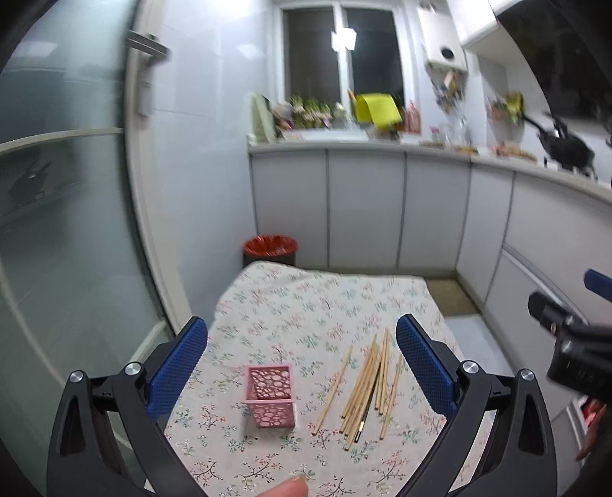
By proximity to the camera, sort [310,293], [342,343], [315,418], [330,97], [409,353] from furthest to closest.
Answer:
[330,97] > [310,293] > [342,343] > [315,418] > [409,353]

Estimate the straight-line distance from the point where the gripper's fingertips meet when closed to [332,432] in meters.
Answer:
0.327

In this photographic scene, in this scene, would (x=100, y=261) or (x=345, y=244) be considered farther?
(x=345, y=244)

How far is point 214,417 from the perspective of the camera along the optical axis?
1.085 ft

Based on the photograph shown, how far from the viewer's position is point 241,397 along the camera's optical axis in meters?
0.383

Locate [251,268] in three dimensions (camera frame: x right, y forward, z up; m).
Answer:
(-0.168, 0.772, -0.054)

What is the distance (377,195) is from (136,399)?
1.214 m

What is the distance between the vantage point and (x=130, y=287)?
326 millimetres

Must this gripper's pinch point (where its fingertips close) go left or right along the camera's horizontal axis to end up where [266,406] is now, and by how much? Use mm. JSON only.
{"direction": "left", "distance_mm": 52}

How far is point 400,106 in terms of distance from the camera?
57.27 inches

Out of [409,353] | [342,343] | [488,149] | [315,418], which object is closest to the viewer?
[409,353]

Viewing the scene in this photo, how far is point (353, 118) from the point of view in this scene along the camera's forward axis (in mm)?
1525

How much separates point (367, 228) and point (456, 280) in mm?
694

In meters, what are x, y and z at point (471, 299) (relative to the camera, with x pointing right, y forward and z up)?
(0.955, 1.057, -0.265)

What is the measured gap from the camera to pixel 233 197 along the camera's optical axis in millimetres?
995

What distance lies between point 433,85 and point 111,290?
2040mm

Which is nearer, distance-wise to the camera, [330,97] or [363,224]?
[363,224]

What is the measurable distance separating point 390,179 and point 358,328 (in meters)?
0.831

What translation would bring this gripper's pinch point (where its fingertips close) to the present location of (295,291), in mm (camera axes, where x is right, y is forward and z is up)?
(-17, 580, -81)

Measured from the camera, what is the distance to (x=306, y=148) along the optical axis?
1084 millimetres

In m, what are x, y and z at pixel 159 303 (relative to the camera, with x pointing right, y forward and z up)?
(-0.272, 0.387, -0.098)

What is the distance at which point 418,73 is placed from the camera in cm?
121.1

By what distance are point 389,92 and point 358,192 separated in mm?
1067

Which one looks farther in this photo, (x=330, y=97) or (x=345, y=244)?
(x=330, y=97)

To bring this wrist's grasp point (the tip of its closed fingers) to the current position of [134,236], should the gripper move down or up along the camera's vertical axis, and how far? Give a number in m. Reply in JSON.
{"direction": "up", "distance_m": 0.064}

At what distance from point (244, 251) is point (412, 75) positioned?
5.869 feet

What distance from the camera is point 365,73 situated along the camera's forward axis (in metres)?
1.399
